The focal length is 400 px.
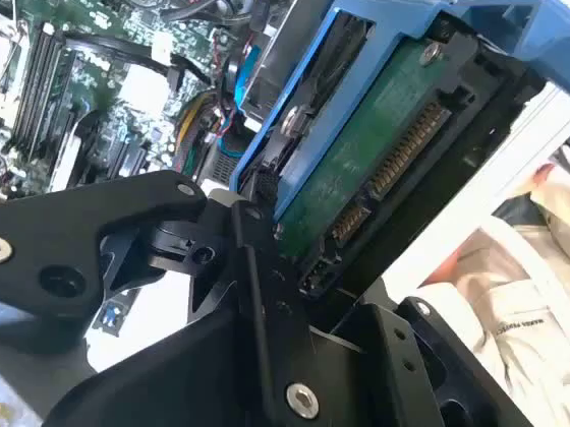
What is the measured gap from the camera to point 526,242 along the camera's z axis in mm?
739

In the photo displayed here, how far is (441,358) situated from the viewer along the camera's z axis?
0.347 feet

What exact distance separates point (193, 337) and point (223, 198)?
0.057 meters

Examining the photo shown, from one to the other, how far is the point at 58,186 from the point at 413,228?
39.2 centimetres

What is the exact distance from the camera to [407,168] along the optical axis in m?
0.096

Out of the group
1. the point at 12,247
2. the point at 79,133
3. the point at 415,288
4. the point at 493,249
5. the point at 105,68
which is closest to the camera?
the point at 12,247

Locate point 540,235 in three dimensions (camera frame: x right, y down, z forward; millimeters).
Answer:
(470, 40, 742)

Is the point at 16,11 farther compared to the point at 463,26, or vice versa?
the point at 16,11

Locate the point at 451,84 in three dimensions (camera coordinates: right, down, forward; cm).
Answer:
(3.6, -2.8, 8.9)

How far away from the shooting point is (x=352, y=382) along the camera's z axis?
8.4cm

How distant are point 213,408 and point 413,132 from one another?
0.073 metres

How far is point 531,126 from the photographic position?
0.475 metres

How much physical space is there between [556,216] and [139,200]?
86.5 centimetres

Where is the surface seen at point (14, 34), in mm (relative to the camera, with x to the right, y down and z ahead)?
(-263, -175, 386)

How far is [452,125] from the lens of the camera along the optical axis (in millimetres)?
90

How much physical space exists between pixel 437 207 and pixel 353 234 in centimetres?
2.2

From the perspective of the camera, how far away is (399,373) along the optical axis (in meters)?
0.082

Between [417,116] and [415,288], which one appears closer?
[417,116]

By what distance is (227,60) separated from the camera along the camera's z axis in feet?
1.125

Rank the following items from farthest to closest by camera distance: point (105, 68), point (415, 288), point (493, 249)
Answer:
1. point (493, 249)
2. point (415, 288)
3. point (105, 68)

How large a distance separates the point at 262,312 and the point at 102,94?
1.381 ft

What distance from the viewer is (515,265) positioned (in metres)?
0.708

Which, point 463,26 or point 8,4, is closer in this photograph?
point 463,26
